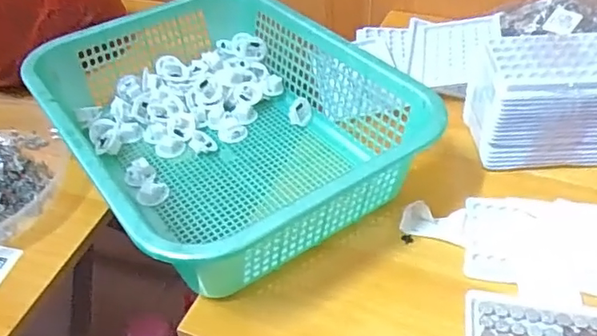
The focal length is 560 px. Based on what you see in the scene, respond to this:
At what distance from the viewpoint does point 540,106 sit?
540 millimetres

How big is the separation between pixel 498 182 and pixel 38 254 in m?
0.465

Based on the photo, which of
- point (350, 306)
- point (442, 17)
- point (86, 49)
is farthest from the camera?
point (442, 17)

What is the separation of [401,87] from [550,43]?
0.161 meters

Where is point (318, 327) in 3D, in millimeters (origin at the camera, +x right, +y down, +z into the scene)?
(17, 131, 460)

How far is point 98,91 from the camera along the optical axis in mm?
669

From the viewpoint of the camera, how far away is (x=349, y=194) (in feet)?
1.632

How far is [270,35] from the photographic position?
0.697 meters

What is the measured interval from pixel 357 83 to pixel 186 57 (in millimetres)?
257

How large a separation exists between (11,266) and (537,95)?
52.5 cm

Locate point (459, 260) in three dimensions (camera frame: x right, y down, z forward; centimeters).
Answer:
(14.2, 8.2, 50.0)

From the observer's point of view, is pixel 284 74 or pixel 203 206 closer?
pixel 203 206

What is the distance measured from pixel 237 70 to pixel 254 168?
153 mm

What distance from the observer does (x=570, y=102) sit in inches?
21.04

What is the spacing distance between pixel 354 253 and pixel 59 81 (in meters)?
0.373

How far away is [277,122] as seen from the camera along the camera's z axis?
0.660m

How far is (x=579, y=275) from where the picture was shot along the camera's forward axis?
0.483m

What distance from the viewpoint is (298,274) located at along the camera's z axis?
1.640 feet

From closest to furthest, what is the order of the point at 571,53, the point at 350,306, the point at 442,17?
1. the point at 350,306
2. the point at 571,53
3. the point at 442,17

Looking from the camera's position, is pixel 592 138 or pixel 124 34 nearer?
pixel 592 138

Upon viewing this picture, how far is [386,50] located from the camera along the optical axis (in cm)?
73.6

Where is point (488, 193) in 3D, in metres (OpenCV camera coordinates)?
(0.192, 0.026, 0.574)

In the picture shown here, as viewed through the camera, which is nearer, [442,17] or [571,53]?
[571,53]
